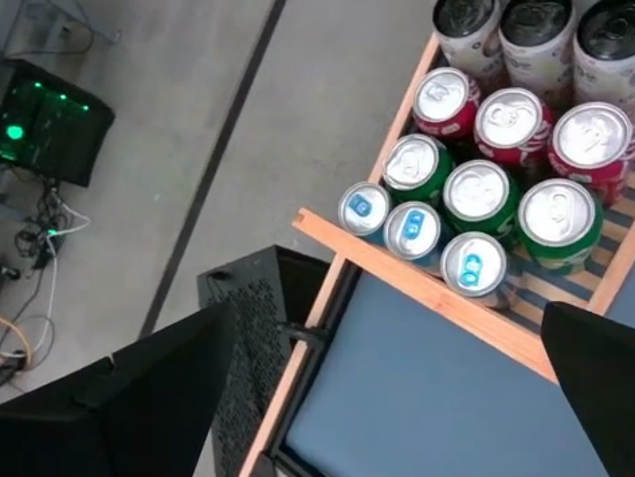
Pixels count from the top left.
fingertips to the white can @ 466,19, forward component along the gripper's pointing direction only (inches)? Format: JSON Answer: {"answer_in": 12.5}
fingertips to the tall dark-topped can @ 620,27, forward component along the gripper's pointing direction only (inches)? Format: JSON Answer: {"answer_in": 9.8}
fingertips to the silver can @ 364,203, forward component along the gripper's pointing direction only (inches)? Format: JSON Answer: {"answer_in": 11.4}
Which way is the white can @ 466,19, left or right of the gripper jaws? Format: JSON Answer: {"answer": "right"}
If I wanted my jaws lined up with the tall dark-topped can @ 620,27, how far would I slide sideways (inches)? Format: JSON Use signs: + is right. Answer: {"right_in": 7.3}
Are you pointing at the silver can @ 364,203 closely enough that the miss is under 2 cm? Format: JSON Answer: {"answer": false}
